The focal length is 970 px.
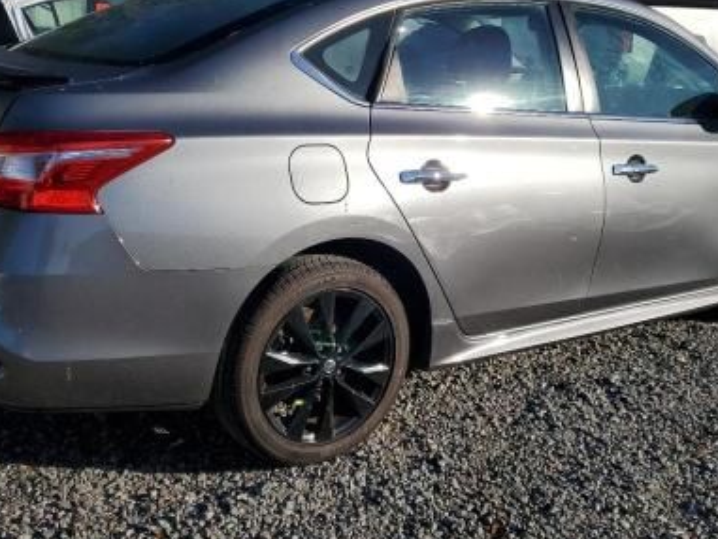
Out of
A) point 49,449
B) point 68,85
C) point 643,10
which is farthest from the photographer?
point 643,10

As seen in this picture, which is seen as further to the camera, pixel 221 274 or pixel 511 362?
pixel 511 362

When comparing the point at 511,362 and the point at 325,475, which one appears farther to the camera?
the point at 511,362

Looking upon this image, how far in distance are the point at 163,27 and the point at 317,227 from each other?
97cm

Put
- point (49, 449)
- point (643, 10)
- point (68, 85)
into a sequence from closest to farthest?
point (68, 85) < point (49, 449) < point (643, 10)

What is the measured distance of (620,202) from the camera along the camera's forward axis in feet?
12.4

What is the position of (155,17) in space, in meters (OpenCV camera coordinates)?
(-0.74, -0.91, 3.50)

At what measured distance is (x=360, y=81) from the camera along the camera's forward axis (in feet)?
10.5

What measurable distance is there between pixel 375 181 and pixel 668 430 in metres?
1.54

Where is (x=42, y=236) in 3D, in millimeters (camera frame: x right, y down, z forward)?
(-853, -90, 2639)

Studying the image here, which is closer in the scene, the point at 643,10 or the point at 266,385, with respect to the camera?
the point at 266,385

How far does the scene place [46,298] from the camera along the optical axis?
267 cm

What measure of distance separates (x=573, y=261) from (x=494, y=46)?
87 centimetres

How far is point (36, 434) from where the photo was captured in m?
3.39

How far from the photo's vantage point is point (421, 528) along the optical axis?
294 cm

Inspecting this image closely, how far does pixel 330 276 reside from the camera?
306 cm

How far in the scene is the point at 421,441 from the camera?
3.50 meters

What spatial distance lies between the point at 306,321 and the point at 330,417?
1.20 feet

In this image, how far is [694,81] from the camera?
4259 mm

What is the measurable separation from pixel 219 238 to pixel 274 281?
26 cm

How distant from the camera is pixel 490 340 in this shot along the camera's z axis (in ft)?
11.8

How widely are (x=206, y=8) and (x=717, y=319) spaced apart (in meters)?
3.09

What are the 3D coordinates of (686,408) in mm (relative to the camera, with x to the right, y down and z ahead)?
(1318, 556, 3858)
